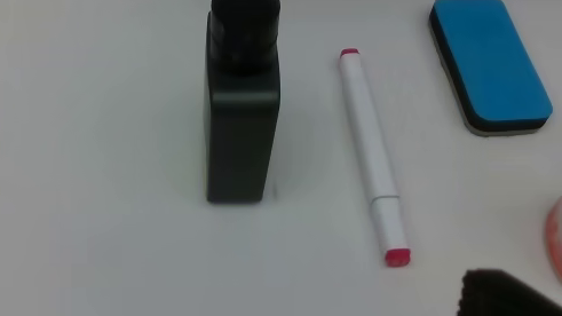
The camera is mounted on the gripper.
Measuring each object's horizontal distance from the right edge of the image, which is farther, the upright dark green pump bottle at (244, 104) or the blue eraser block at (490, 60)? the upright dark green pump bottle
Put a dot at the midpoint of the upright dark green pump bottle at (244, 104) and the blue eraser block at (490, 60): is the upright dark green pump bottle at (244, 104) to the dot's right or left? left
